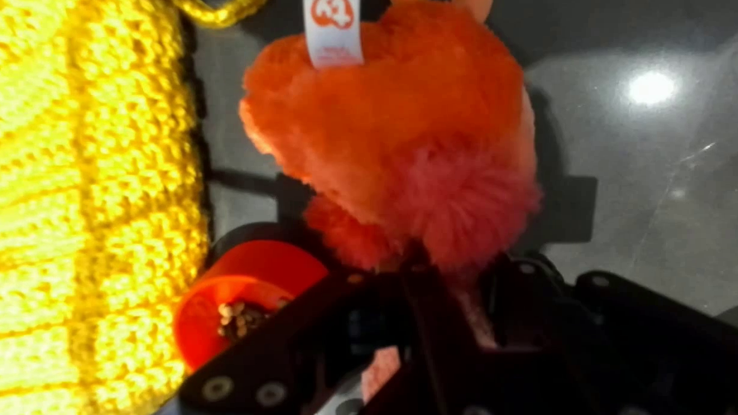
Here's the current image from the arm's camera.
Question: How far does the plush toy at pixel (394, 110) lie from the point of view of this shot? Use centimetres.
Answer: about 12.6 cm

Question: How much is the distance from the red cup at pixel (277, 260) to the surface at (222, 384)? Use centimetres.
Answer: about 9.1 cm

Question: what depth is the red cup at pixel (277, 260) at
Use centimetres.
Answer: about 17.3 cm

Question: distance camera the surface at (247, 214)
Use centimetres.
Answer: about 19.5 cm

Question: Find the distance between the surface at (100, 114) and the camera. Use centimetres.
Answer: about 15.8 cm

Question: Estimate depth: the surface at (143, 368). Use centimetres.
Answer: about 17.4 cm

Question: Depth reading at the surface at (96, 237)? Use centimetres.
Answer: about 16.4 cm

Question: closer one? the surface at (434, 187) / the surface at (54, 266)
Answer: the surface at (434, 187)

